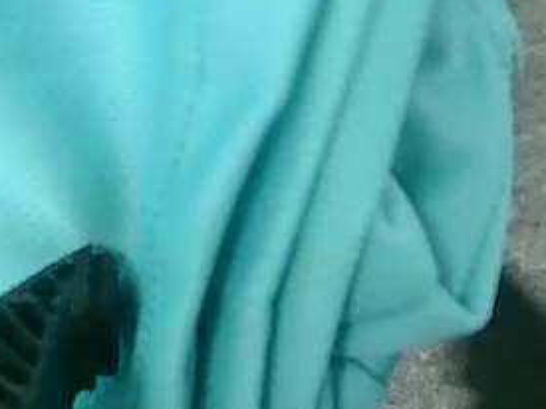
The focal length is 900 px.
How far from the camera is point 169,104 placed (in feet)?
0.370

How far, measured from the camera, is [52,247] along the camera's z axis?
125mm

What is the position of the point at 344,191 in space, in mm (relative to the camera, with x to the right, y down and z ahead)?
(9, -2, 115)

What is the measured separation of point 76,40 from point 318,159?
3.4cm

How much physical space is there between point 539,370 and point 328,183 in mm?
32

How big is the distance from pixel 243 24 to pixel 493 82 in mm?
40

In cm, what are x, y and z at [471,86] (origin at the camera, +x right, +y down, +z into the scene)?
(2.7, -1.6, 12.6)

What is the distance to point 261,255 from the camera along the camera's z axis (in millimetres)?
113

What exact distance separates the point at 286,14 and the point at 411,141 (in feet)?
0.094

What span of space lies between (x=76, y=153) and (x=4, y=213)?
0.014 meters

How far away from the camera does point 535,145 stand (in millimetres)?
169

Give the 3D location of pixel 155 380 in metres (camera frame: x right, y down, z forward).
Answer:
(-0.015, 0.022, 0.116)

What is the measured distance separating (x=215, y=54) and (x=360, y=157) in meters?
0.022

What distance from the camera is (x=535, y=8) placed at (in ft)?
0.519

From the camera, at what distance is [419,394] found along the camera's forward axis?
185 mm

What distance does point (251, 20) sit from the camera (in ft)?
0.349

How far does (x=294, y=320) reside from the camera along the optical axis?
117 mm

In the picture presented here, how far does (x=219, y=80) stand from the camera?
0.110 m
